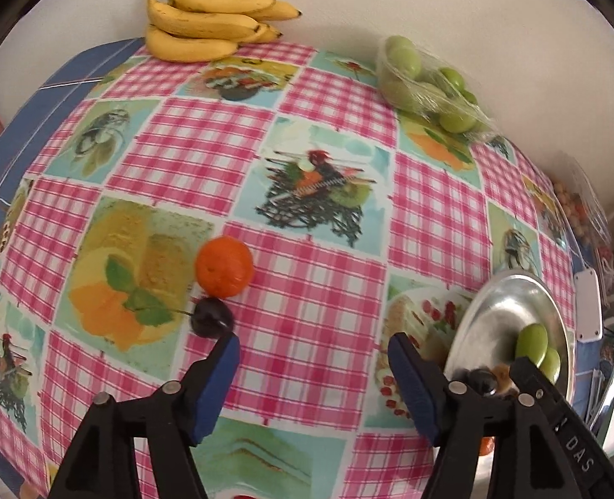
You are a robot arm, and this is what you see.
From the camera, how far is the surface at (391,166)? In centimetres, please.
23.0cm

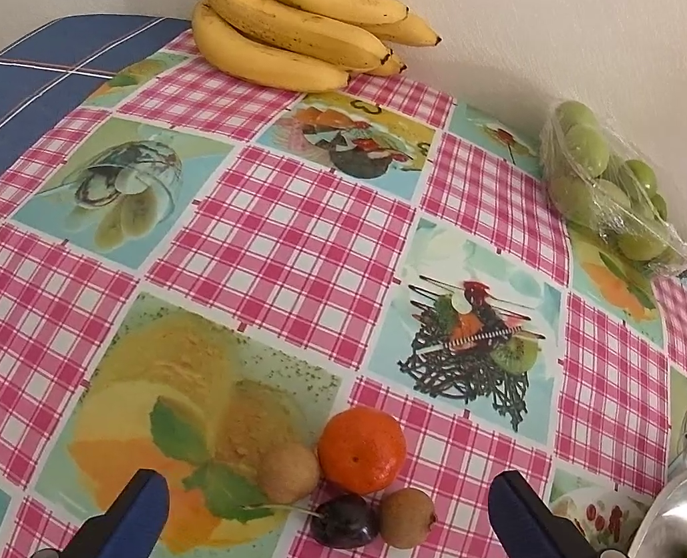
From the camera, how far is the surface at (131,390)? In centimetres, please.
16.8cm

